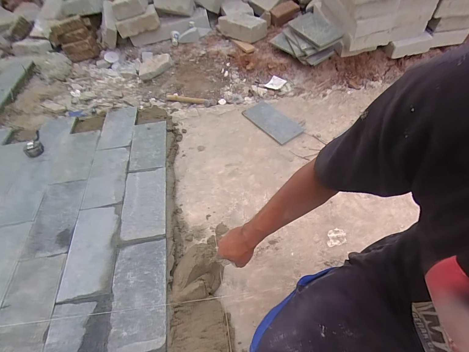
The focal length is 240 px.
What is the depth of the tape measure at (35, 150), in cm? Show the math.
Endpoints: (23, 149), (44, 149)
True span ≈ 9.0 cm
Span in the image = 44 − 23 = 21 px
Distance = focal length × true span ÷ span in the image = 240 × 9.0 ÷ 21 = 102.9 cm
